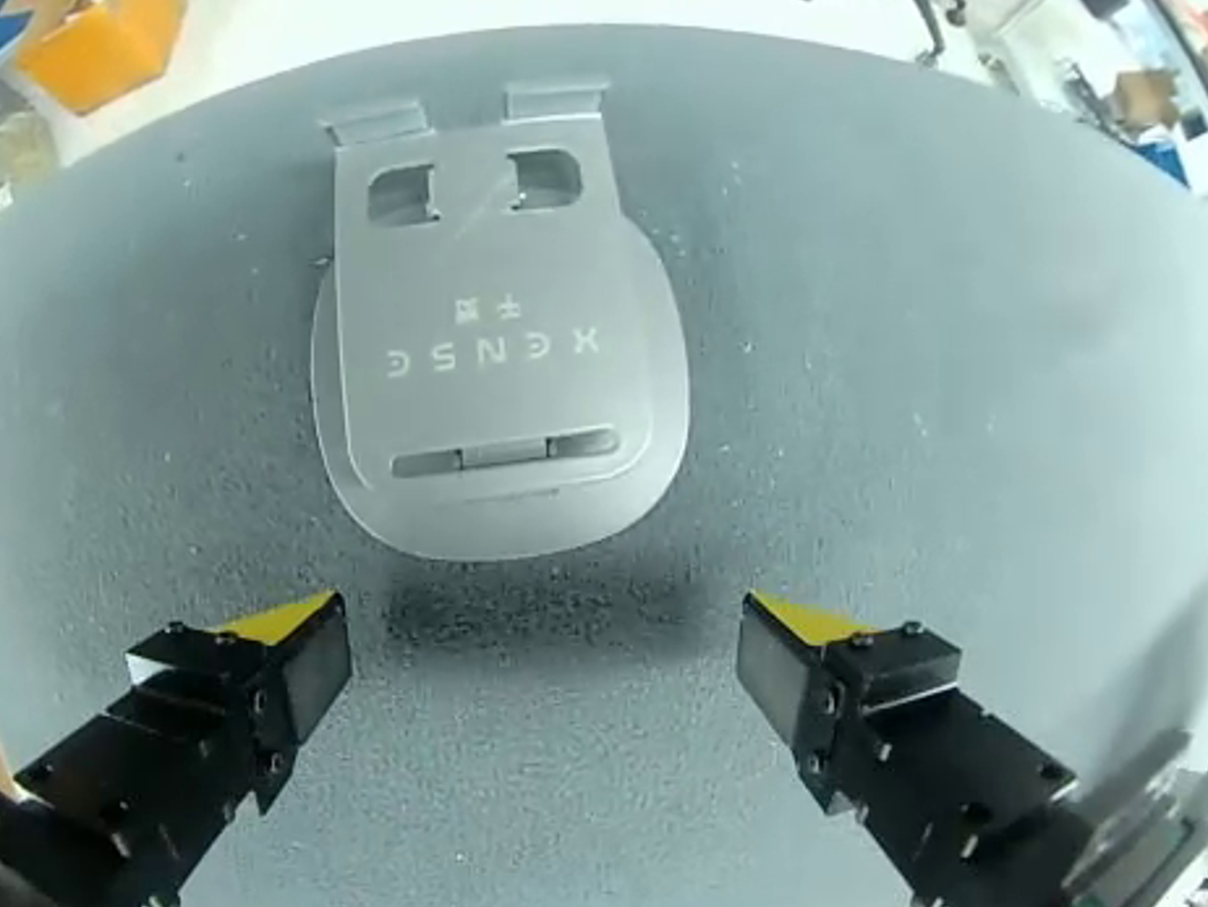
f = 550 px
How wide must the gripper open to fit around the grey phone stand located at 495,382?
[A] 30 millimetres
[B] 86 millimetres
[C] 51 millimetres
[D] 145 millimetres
B

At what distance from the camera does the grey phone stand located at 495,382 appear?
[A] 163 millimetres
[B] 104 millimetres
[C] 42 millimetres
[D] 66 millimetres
B

